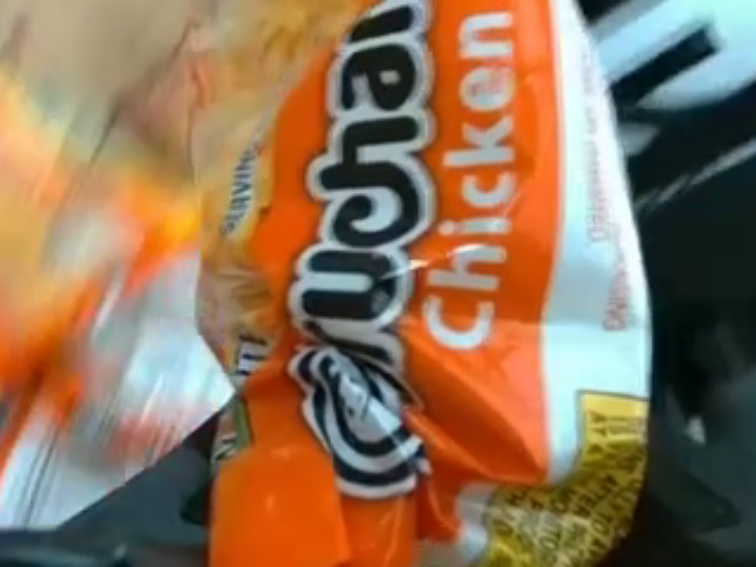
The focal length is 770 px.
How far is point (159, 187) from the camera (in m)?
0.290
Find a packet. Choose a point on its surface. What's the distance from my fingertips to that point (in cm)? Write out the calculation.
Where the fingertips would meet: at (411, 373), depth ≈ 11.0 cm
Packet: at (424, 313), depth ≈ 6.5 cm
Ahead = object depth - fingertip depth = 6.5 - 11.0 = -4.5 cm
Right of the fingertips ≈ -0.3 cm
Down from the fingertips ≈ -1.3 cm
Straight-line distance = √(ahead² + right² + down²) = √((-4.5)² + (-0.3)² + (-1.3)²) = 4.7 cm
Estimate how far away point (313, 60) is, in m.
0.078
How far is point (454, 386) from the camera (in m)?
0.062
